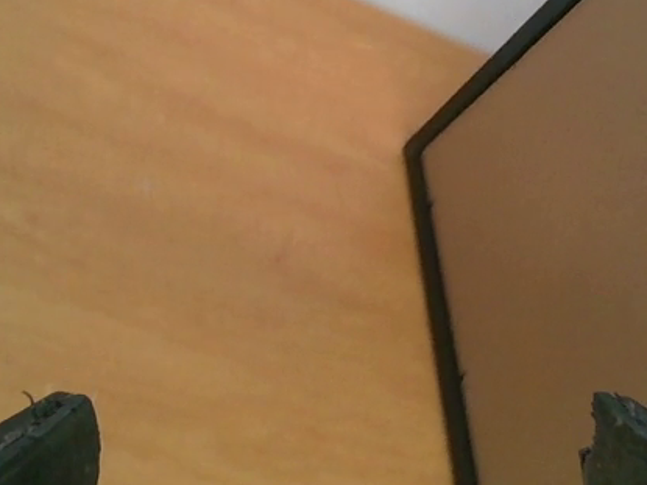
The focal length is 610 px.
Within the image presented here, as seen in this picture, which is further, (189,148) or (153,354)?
(189,148)

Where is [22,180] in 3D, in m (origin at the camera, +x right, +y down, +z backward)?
(-0.202, -0.042, -0.411)

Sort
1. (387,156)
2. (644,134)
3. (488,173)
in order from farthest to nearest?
(387,156), (488,173), (644,134)

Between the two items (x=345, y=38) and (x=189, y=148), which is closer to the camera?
(x=189, y=148)

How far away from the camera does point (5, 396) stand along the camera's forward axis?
0.348m

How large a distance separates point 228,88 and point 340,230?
0.509ft

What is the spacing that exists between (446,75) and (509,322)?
30.3cm

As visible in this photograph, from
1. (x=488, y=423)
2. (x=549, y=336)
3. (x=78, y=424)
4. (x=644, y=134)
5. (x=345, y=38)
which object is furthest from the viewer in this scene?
(x=345, y=38)

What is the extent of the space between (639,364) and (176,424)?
10.21 inches

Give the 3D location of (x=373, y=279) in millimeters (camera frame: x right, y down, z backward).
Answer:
(38, 28, -461)

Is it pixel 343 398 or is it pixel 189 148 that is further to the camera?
pixel 189 148

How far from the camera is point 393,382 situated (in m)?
0.426

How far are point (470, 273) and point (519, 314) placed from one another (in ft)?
0.190

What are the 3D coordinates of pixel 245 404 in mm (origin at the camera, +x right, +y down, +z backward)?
(-49, 101, -387)

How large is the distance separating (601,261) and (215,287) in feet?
0.796

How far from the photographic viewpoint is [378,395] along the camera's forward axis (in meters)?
0.417

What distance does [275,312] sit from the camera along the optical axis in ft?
1.389

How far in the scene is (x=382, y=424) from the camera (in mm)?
409

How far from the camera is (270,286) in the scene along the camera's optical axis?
0.432 meters

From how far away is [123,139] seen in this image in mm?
450

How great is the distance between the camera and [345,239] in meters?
0.470

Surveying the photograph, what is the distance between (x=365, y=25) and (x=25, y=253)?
38.6cm

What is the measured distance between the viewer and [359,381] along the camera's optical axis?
41.8 centimetres
